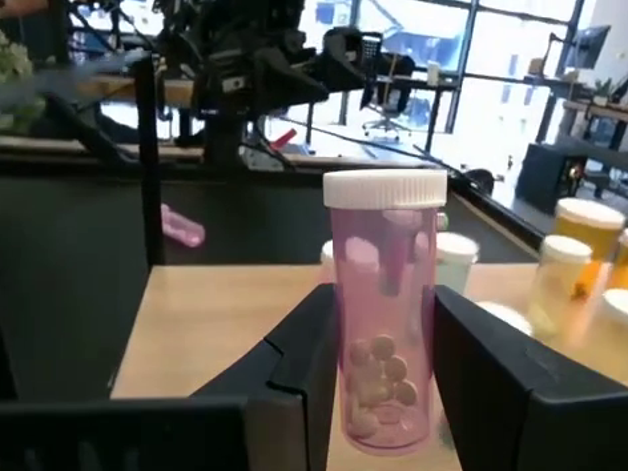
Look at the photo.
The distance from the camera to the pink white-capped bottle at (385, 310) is 9.2 cm.
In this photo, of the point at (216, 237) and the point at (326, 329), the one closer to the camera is the point at (326, 329).
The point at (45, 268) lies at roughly 37.3 cm from the camera.
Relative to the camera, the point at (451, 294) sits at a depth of 9.8 cm.
